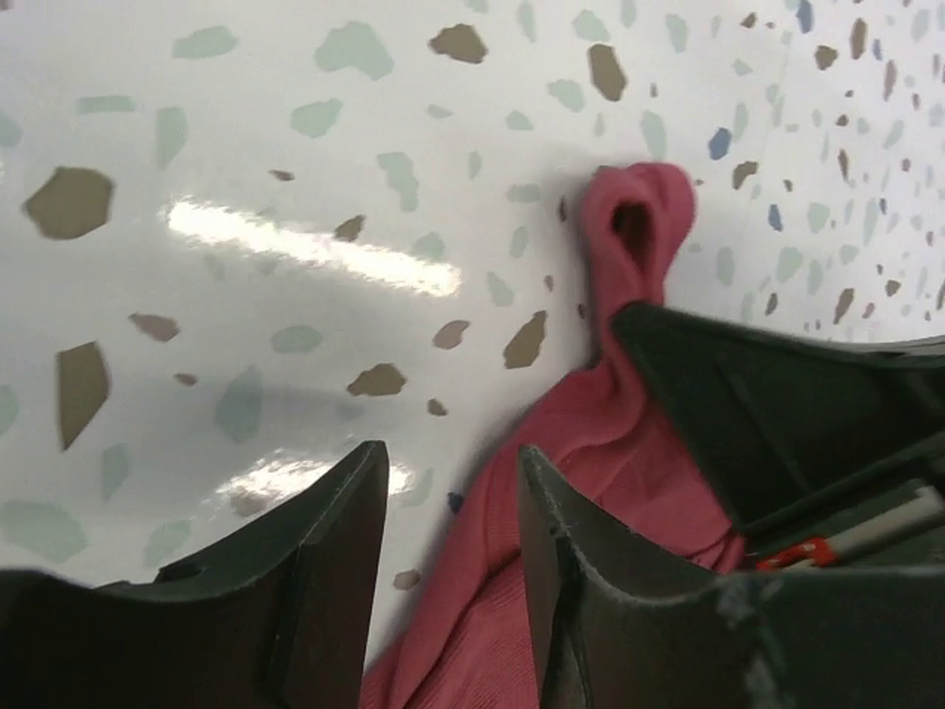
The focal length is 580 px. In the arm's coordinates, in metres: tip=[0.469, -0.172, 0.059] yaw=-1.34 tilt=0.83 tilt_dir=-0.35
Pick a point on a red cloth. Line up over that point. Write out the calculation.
Red cloth: at (461, 656)
Spot straight below the gripper: (383, 413)
Gap right in the picture ≈ 0.025 m
Gap up in the picture ≈ -0.094 m
Picture right, in the arm's axes = (cos(yaw), sin(yaw)) = (cos(-1.34), sin(-1.34)) = (0.229, -0.973)
Picture up, in the arm's axes = (-sin(yaw), cos(yaw)) = (0.973, 0.229)
Move = gap right · picture right + gap up · picture up = 0.025 · (0.229, -0.973) + (-0.094) · (0.973, 0.229) = (-0.086, -0.046) m
Goal = tip + move = (0.469, -0.172) + (-0.086, -0.046) = (0.383, -0.218) m
Distance to move = √((-0.086)² + (-0.046)²) = 0.098 m
Already lined up (within 0.02 m)? 0.098 ≥ 0.02, so no
